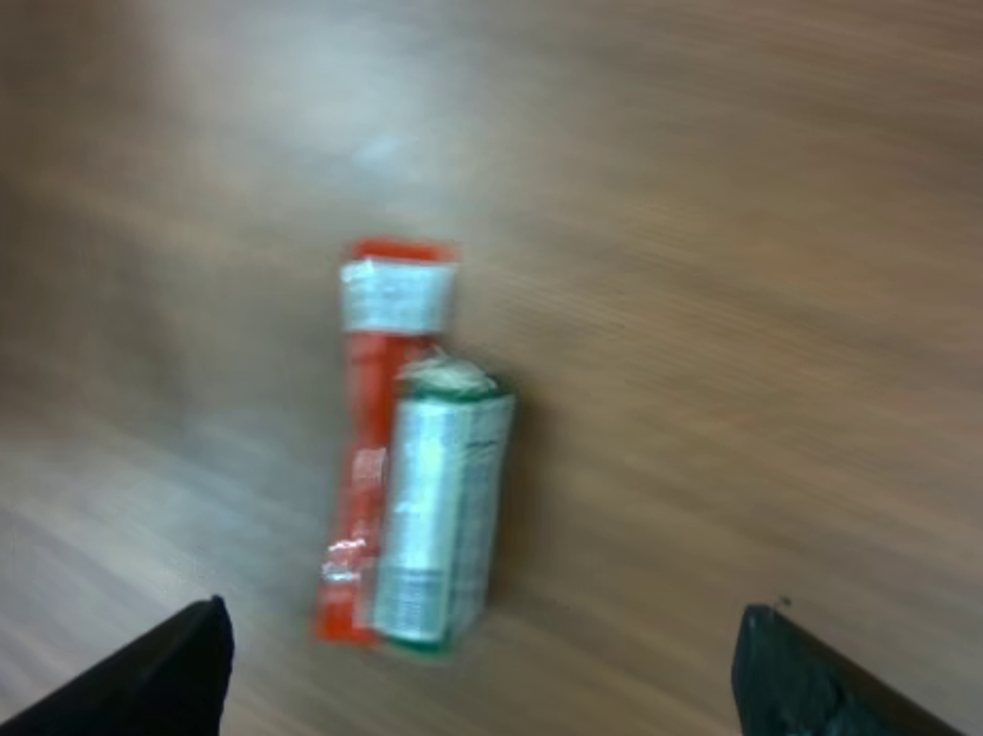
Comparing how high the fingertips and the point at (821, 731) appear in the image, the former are higher.
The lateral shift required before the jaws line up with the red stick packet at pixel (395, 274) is 3 centimeters to the left.
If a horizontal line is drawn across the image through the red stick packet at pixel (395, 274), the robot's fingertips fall below it.
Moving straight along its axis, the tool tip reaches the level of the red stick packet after 17 centimeters.
